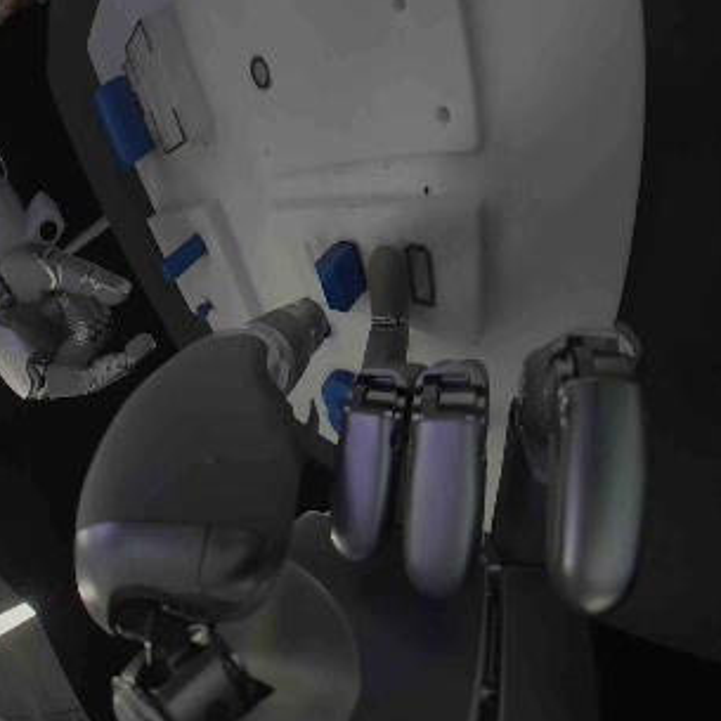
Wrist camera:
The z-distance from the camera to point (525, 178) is 9.2 centimetres.
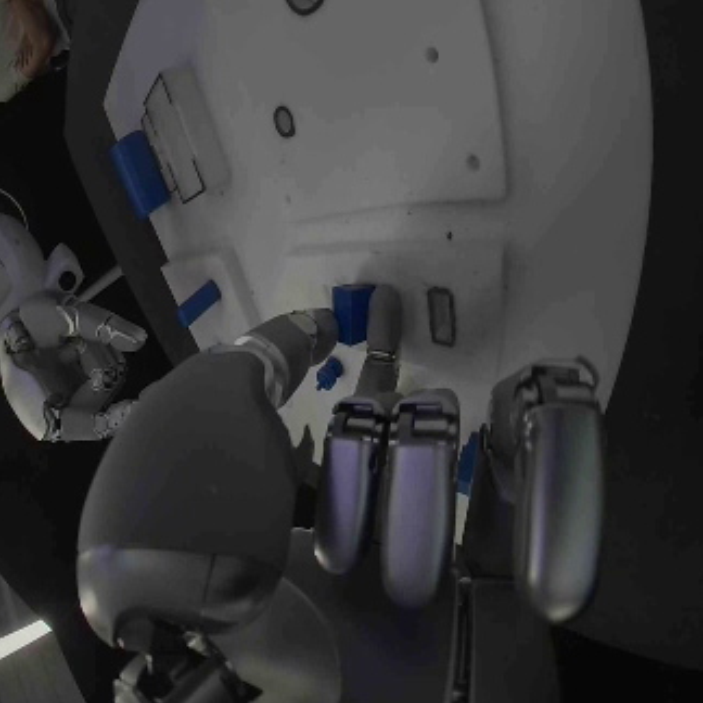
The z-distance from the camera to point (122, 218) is 33.2 centimetres.
